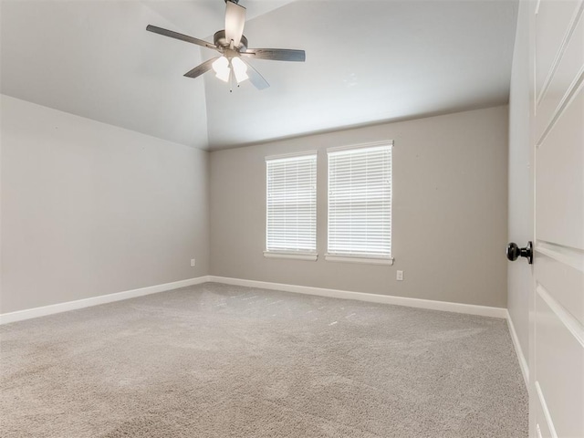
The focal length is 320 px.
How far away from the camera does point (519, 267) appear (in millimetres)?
2443

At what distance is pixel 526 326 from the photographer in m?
2.08

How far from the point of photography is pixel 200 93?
14.2 ft

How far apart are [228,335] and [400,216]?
2583 mm

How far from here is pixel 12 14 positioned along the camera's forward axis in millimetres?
2684

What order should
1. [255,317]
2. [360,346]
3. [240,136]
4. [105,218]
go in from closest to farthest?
[360,346]
[255,317]
[105,218]
[240,136]

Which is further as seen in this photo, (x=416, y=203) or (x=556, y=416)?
(x=416, y=203)

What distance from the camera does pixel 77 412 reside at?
1.77m

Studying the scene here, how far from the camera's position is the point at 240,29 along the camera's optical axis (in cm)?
236

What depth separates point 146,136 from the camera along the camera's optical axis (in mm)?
4797

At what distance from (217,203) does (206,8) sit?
11.1 ft

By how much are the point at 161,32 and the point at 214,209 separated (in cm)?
375

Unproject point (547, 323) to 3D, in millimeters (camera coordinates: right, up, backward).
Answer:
(611, -249, -764)

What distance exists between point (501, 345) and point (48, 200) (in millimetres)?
4916

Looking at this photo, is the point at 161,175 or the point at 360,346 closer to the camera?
the point at 360,346

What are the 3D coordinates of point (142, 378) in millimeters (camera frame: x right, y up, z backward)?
(-1015, -1083, -2178)

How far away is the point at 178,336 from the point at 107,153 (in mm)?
2776

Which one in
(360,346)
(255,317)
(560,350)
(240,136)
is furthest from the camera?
(240,136)

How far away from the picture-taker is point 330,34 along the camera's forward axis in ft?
9.84

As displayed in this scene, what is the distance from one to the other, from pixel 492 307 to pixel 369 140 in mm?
2534

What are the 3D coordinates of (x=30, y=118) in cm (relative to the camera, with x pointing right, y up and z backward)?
(-293, 113, -359)

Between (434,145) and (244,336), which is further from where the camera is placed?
(434,145)

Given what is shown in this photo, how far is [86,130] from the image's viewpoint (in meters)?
4.10
